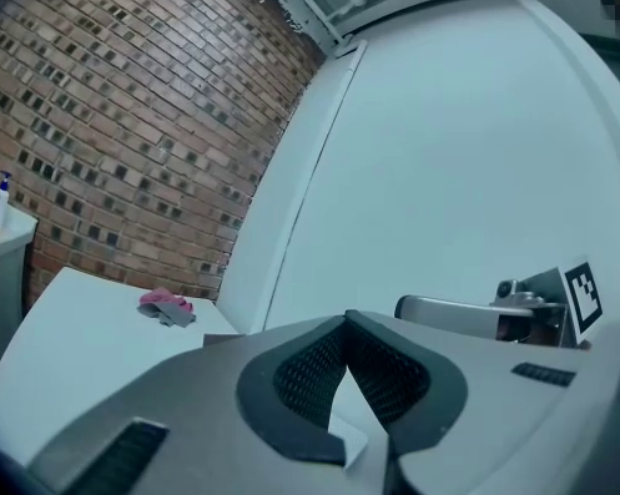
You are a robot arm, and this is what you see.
How far back from the lens is the surface at 190,112 (cm)? Round it. Answer: 65
Estimate the camera's range to the surface at 452,105. I need it in cm. Round it. Answer: 36
How far is the surface at 271,227 located from the surface at 383,141 (cm)? Round it. Answer: 52
What depth does the camera see the surface at 271,227 at (cm)? Round it. Answer: 75
distance from camera to the surface at 407,314 (cm)? Round it. Answer: 14
